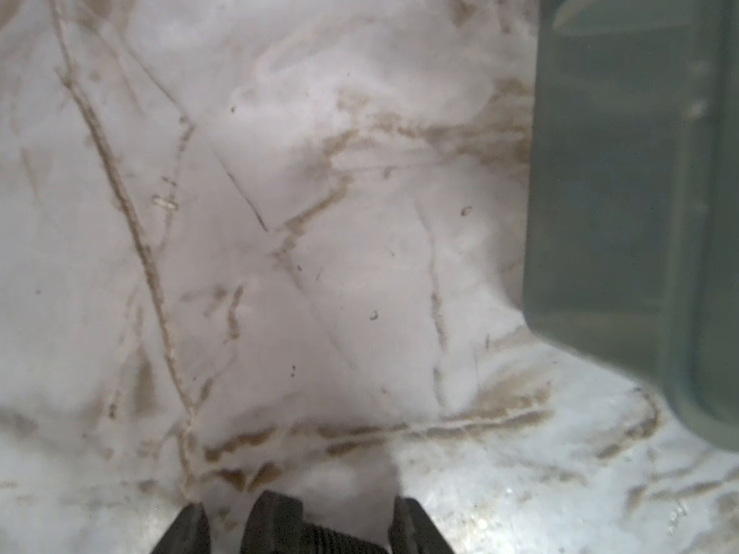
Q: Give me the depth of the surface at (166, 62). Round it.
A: 0.08 m
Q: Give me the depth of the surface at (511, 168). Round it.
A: 0.10 m
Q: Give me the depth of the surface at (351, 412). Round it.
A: 0.09 m
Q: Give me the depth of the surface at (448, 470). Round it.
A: 0.10 m
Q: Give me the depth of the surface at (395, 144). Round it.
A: 0.09 m
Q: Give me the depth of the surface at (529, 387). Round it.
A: 0.10 m
